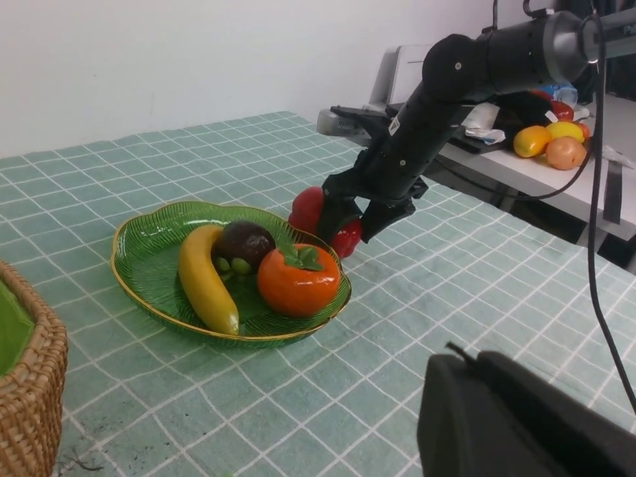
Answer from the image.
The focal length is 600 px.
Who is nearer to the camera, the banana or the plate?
banana
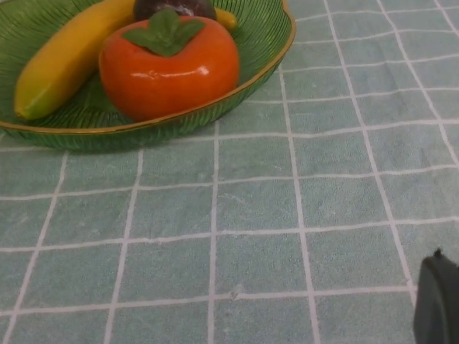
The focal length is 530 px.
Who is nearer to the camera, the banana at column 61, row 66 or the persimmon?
persimmon
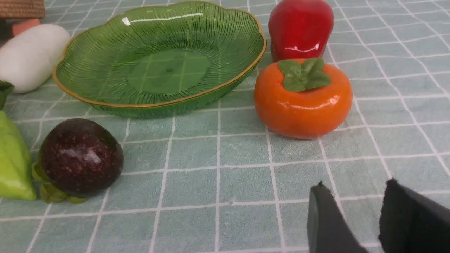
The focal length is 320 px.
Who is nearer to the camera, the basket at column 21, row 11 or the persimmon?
persimmon
